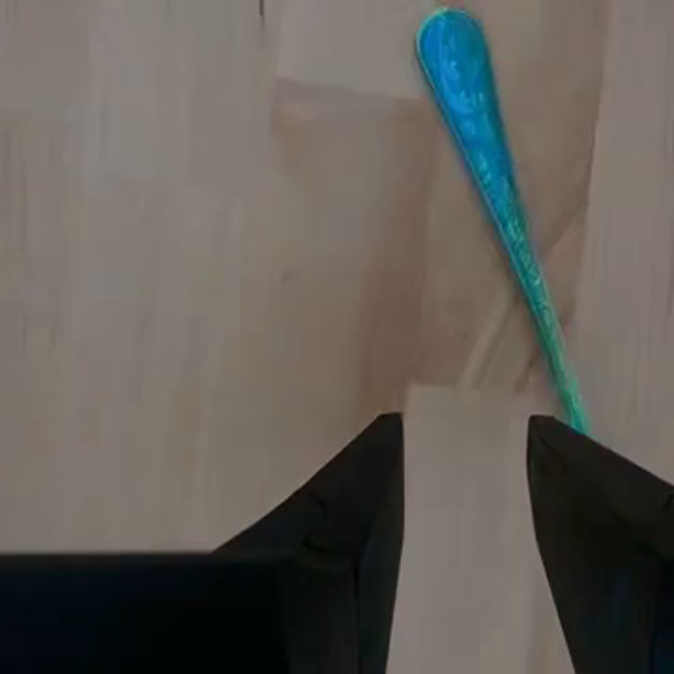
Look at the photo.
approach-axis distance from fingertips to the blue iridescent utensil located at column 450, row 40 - 89 millimetres
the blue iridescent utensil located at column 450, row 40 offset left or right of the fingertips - 3 millimetres to the left
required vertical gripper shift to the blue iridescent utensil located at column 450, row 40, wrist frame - 77 millimetres up
